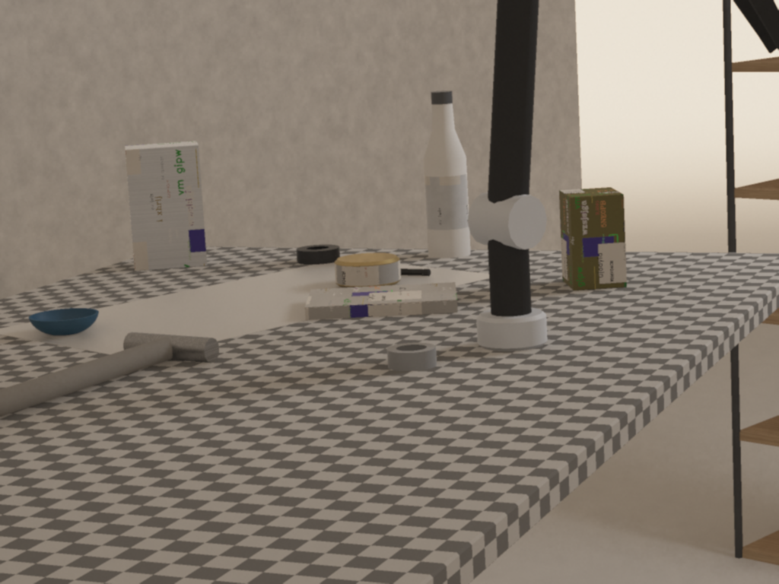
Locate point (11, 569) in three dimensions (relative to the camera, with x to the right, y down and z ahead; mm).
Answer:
(-267, 197, 1305)

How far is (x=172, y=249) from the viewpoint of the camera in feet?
8.599

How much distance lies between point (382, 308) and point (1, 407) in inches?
22.09

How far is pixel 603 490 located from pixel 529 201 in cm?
240.1

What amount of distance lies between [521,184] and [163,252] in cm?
83.0

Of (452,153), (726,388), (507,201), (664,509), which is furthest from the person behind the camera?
(726,388)

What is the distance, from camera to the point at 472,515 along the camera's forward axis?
1.373 meters

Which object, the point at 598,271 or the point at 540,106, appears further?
the point at 540,106

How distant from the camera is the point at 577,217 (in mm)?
2259

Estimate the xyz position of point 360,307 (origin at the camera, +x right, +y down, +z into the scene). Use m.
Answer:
(-0.035, 0.018, 2.175)

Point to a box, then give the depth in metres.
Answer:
[592,238], 2.265 metres

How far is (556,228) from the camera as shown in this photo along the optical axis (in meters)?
7.585

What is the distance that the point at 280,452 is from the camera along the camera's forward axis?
1586 mm

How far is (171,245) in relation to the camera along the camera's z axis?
2620 millimetres

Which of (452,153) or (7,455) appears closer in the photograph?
(7,455)

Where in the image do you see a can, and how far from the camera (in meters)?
(367, 270), 2.359 meters

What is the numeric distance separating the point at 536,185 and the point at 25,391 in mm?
5787

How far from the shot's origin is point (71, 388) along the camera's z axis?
1.842 meters

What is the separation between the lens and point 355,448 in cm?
158.5
